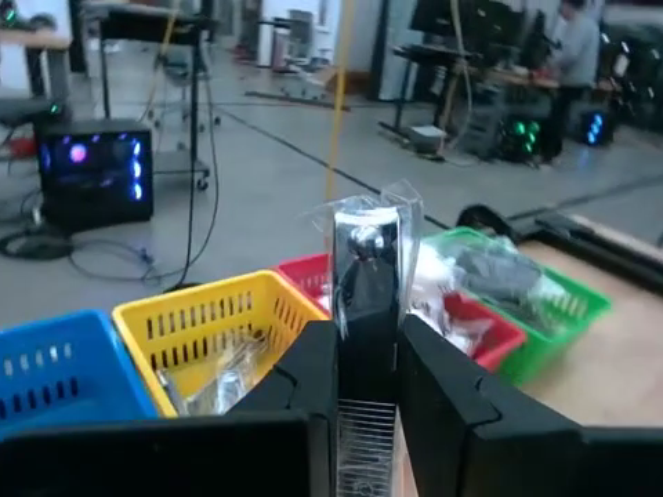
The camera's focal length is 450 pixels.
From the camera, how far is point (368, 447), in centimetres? 9.7 cm.
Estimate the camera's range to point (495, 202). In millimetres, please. 3372 mm.
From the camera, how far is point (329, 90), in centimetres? 617.2 cm.
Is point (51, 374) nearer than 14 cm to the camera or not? No.
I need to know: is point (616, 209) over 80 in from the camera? Yes.
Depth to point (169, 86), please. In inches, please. 137.3 in.
